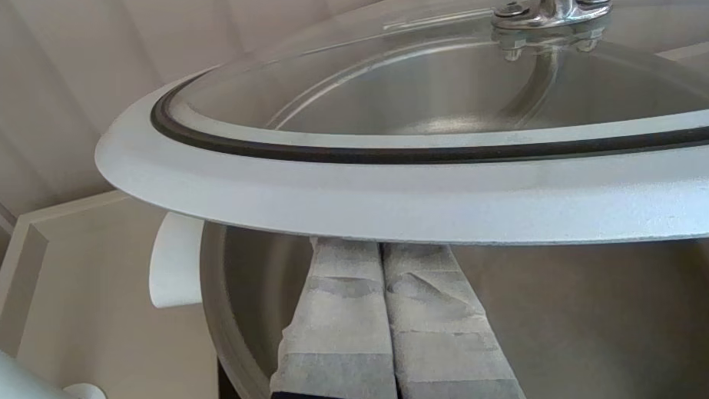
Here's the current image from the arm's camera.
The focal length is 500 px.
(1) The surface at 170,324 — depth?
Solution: About 15.2 inches.
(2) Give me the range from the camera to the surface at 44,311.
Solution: 16.4 inches.
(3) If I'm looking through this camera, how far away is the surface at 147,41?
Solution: 15.9 inches, roughly.
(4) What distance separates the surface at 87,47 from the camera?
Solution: That's 15.6 inches.
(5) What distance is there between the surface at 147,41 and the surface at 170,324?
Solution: I get 9.1 inches.
